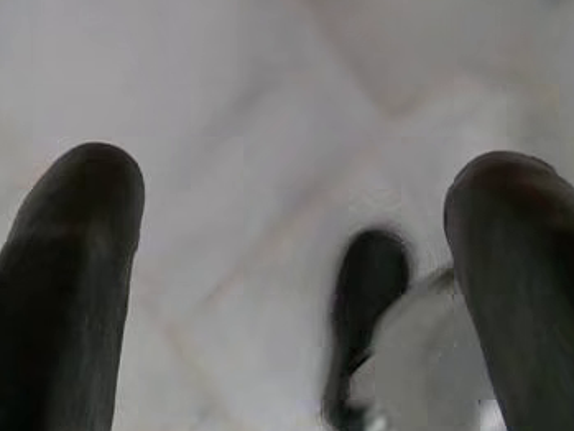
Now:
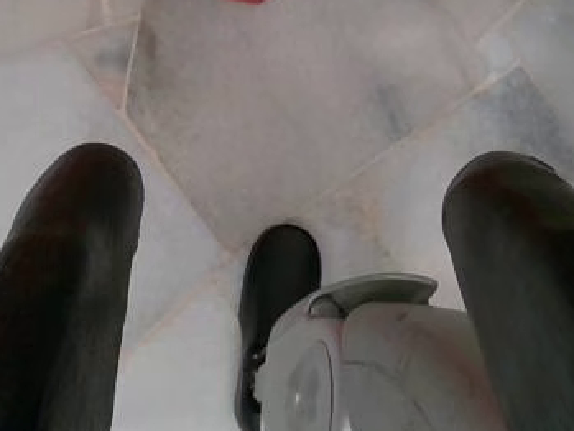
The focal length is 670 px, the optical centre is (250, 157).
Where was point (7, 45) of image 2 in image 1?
out of view
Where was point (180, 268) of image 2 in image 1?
[344, 134]
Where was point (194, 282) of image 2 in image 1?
[359, 147]
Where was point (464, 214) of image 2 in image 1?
on the gripper
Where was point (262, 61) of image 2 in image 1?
out of view
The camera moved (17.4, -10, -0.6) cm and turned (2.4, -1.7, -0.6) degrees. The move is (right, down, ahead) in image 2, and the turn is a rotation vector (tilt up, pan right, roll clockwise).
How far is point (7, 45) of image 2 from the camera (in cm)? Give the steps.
Same point in image 1: out of view, so can't triangulate
Depth by eye ≈ 64.5 cm
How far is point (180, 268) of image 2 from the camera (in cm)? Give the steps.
Same point in image 1: (344, 134)
Lens distortion: small
Without the rotation = (344, 134) rotated by (-2.4, 1.7, 0.6) degrees = (364, 163)
Parallax in x = 364 − 180 = 184 px
Pixels from centre = 364 − 250 = 114 px
Depth = (focal length × move right − pixels from centre × move ahead) / parallax = (670 × 17.4 − 114 × (-0.6)) / 184 = (11658 − (-68.4)) / 184 = 11726.4 / 184 = 63.7 cm
